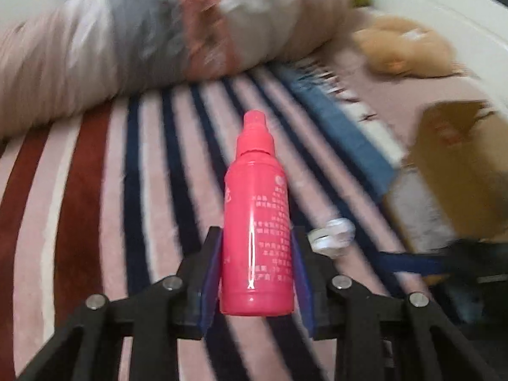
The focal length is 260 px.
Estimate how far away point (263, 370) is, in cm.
19.8
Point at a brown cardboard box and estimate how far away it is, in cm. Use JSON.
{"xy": [466, 156], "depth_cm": 17.9}
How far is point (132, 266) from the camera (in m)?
0.27
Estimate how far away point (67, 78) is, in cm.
38.5
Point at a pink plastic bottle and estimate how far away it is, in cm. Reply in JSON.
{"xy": [256, 237], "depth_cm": 11.3}
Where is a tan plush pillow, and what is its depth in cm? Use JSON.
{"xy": [395, 45], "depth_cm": 46.8}
